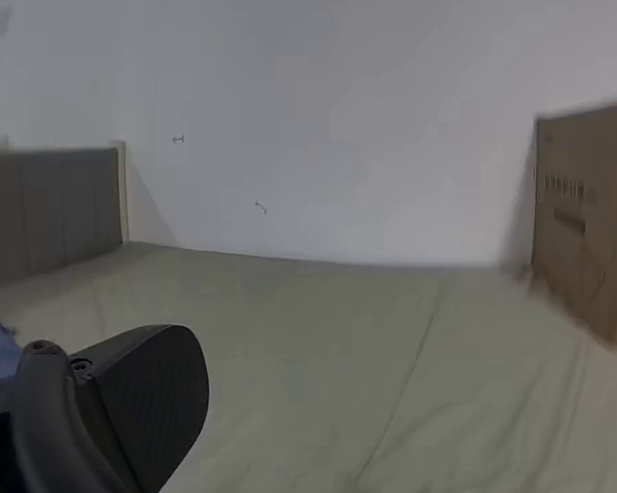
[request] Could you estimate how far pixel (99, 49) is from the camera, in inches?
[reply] 54.6 inches
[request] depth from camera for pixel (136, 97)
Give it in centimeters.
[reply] 137.6 centimeters
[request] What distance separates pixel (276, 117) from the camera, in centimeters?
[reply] 124.8 centimeters
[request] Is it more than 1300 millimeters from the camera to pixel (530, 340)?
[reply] No
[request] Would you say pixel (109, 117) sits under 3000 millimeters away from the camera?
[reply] Yes
